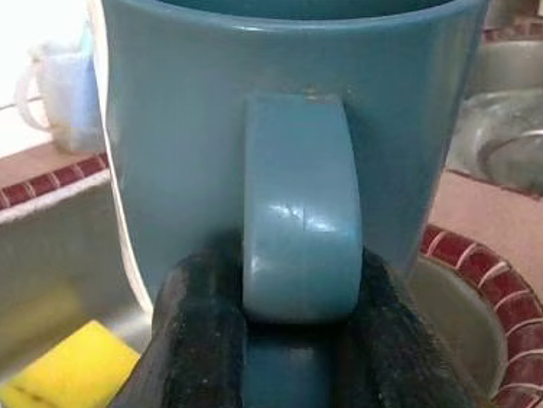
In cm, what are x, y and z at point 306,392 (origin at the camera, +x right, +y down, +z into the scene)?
(0.5, 2.8, 8.6)

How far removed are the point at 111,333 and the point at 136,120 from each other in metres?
0.38

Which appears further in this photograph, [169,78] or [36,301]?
[36,301]

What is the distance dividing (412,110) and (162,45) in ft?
0.14

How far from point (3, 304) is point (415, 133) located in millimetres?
378

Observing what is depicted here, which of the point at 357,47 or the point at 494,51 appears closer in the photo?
the point at 357,47

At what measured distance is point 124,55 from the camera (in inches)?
4.18

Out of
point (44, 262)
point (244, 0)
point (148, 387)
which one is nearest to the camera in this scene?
point (148, 387)

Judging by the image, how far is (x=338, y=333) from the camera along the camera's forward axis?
83 mm

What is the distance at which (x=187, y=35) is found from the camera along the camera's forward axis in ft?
0.30

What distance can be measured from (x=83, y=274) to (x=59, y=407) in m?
0.10

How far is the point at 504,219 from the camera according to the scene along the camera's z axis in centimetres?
33.2

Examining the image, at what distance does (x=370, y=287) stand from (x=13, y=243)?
1.199 ft

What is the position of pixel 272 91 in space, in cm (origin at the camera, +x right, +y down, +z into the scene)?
(0.0, -1.7, 9.3)

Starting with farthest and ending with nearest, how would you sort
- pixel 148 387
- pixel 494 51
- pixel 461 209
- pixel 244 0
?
pixel 494 51 → pixel 461 209 → pixel 244 0 → pixel 148 387

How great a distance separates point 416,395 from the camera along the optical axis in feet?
0.21

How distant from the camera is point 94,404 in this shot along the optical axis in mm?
401

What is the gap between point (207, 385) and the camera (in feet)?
0.20

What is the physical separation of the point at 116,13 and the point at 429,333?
0.245ft

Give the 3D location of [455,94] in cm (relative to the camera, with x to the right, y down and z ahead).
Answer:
(3.4, -2.0, 11.2)

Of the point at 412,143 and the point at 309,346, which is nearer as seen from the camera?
the point at 309,346

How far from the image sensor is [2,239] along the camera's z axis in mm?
386

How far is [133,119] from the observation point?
0.11 metres
